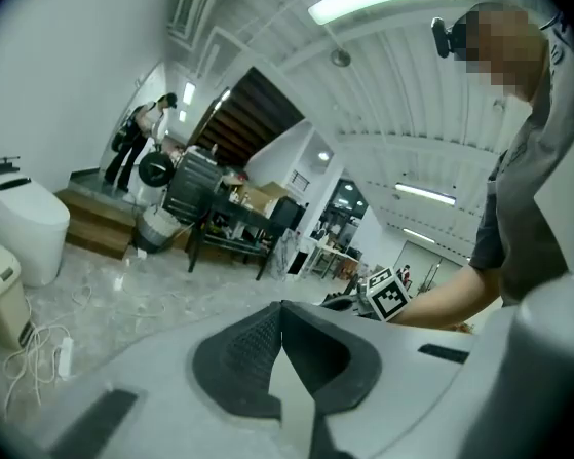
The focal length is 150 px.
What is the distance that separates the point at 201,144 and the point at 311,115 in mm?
2424

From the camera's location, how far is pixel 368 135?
2281 mm

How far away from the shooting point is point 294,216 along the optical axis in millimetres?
3098

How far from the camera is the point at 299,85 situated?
1.835 meters

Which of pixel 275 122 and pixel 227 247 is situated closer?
pixel 227 247

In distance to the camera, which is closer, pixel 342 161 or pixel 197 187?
pixel 197 187

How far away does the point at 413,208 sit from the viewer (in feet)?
12.400

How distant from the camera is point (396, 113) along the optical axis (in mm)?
1571

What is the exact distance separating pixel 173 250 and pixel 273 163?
2335 millimetres

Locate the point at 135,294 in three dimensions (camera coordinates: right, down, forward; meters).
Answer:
(-1.077, 0.478, 0.779)

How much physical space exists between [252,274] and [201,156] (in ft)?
6.949

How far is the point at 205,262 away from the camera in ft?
5.897

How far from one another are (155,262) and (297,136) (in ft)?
9.819

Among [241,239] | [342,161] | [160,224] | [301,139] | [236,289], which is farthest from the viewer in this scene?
[342,161]

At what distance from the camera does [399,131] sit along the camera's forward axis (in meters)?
1.850

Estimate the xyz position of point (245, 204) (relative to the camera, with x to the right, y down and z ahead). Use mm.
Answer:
(-559, -338, 2057)

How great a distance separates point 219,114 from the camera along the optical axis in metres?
2.375

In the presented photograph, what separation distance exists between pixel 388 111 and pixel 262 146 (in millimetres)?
2489

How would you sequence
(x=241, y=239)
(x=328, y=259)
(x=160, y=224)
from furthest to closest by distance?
(x=328, y=259) → (x=241, y=239) → (x=160, y=224)

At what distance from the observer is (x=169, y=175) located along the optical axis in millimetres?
1766

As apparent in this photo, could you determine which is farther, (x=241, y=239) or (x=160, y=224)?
(x=241, y=239)

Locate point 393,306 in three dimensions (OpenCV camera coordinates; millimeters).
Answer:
(195, 139, 240)

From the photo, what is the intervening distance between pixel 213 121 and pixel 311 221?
2.825 metres
